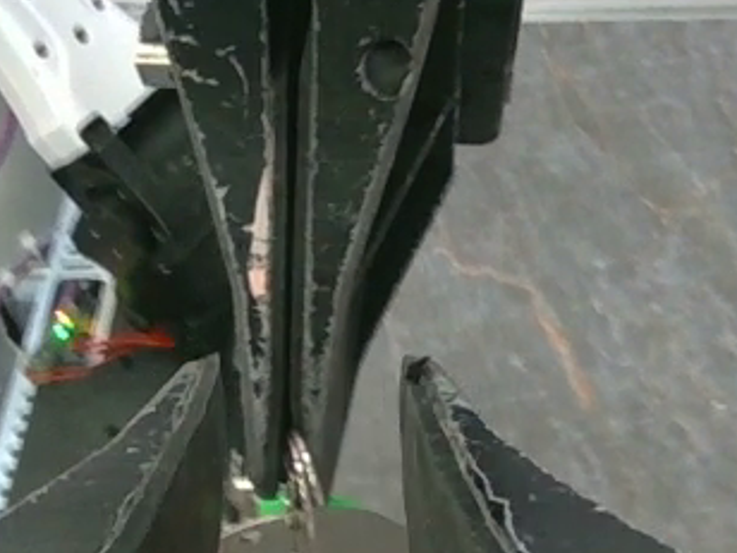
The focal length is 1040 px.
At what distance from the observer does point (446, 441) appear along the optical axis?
0.362 ft

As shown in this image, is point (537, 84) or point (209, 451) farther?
point (537, 84)

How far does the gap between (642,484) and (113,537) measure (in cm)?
44.2

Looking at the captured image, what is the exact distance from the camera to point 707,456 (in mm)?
500

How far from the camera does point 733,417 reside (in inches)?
20.15

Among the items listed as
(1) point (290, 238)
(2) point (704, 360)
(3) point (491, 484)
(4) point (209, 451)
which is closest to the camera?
(3) point (491, 484)

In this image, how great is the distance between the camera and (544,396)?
1.718 ft

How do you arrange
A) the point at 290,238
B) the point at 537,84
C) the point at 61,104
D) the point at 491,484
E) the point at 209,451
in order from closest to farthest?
the point at 491,484 → the point at 209,451 → the point at 290,238 → the point at 61,104 → the point at 537,84

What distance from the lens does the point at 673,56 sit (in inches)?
26.06

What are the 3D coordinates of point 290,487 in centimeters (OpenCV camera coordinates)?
(-1.4, 3.7, 18.4)

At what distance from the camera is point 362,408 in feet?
1.721

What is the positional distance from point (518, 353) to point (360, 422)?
90 mm

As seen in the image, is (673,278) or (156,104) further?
(673,278)

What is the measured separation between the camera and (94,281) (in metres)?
0.576

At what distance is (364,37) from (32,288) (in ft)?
1.522

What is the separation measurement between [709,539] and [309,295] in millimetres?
365

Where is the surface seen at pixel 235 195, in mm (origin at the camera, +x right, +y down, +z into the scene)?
(-22, -13, 167)

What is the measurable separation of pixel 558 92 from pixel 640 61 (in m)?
0.060

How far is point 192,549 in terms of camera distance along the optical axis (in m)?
0.111

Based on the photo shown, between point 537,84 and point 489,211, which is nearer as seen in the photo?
point 489,211

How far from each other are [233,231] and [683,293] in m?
0.432

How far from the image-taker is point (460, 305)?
0.557 m

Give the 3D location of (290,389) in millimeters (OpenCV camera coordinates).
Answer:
(-13, 19, 177)
